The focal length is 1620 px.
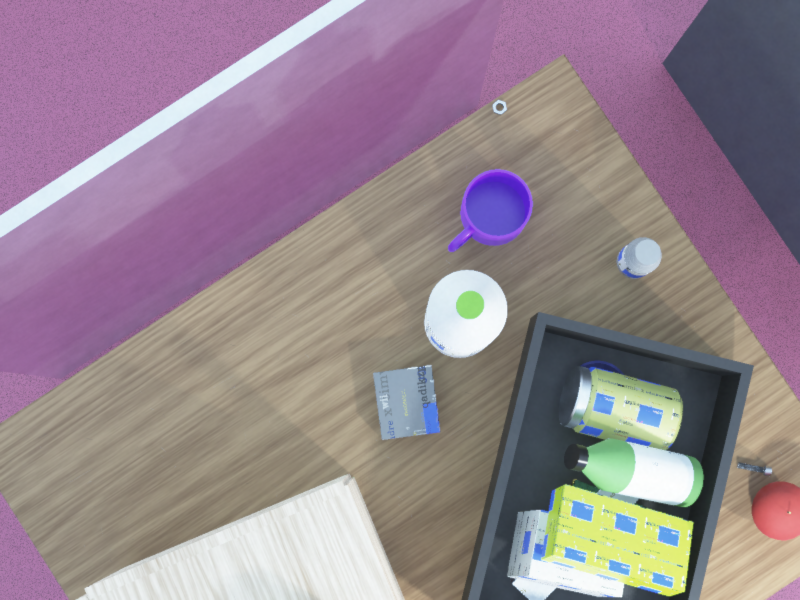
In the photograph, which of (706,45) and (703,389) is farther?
(706,45)

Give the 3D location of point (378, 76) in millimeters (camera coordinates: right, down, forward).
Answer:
(-29, -303, 2189)

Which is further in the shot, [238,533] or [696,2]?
[696,2]

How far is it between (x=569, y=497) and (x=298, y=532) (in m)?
0.32

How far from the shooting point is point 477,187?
2027 millimetres

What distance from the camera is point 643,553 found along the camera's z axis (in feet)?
6.10

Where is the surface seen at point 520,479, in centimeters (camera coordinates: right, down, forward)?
(14.9, 22.2, 200.1)

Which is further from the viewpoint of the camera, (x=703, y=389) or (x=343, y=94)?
(x=343, y=94)

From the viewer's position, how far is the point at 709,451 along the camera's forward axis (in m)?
1.97

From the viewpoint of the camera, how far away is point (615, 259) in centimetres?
202.4

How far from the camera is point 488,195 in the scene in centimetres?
202.6

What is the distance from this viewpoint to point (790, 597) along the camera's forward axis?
2907mm

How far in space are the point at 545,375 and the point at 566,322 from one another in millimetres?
132

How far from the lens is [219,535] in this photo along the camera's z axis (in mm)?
1747

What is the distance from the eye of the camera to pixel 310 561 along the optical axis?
1745mm

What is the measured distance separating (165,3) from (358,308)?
1182 millimetres

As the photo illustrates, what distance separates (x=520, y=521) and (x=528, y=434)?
12.9 centimetres
